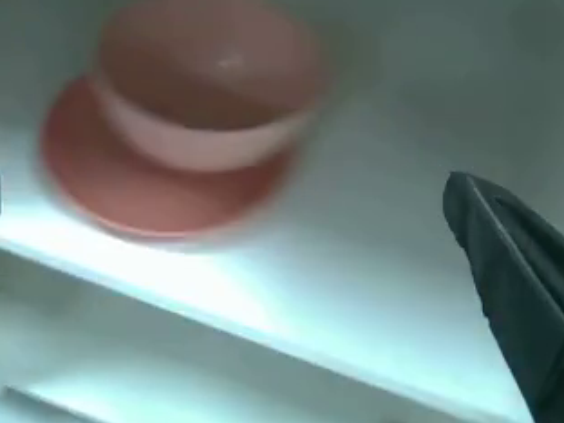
[request] From the camera's viewpoint, is the surface at (x=96, y=118) closer in than the surface at (x=413, y=111)?
[reply] Yes
[request] From the camera's viewpoint, is the surface at (x=306, y=380) closer in than the surface at (x=176, y=129)?
[reply] No
[request] From the camera's viewpoint, is the surface at (x=246, y=311) closer in than the surface at (x=413, y=47)?
[reply] Yes
[request] I want to know how far the surface at (x=228, y=197) is from the surface at (x=413, y=111).
[reply] 196 mm
[request] i need the depth for the surface at (x=228, y=197)
[reply] 377 mm
[request] In the actual world, the surface at (x=246, y=311) is how far from the surface at (x=96, y=118)?
[reply] 173 mm
